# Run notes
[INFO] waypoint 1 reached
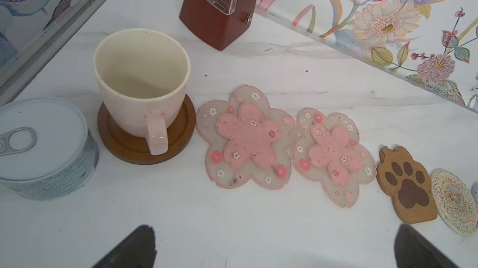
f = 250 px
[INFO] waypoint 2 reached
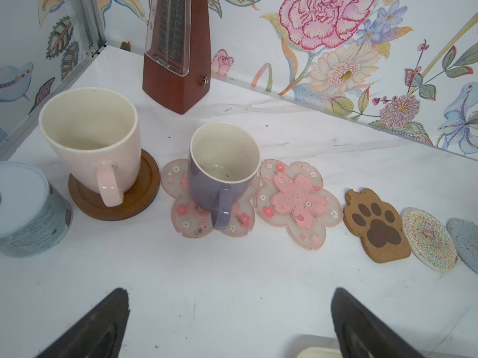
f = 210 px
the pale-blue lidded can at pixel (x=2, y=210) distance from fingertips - 22.8cm
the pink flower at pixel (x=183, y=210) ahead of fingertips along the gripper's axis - 18.4cm
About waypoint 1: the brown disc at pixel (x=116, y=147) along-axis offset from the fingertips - 16.7cm
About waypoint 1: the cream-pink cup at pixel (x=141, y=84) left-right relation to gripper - Left
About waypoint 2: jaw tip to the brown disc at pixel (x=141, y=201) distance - 21.7cm
